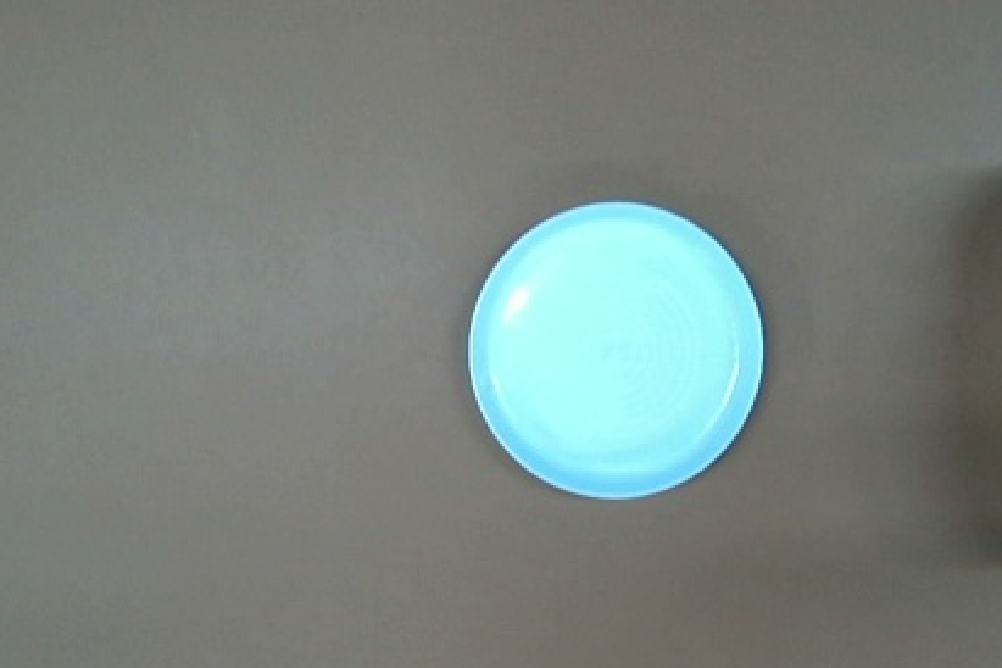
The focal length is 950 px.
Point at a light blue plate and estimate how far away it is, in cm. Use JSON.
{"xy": [615, 352], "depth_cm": 61.1}
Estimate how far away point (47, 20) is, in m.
0.606
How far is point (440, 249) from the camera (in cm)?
61.3
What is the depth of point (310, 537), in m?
0.641
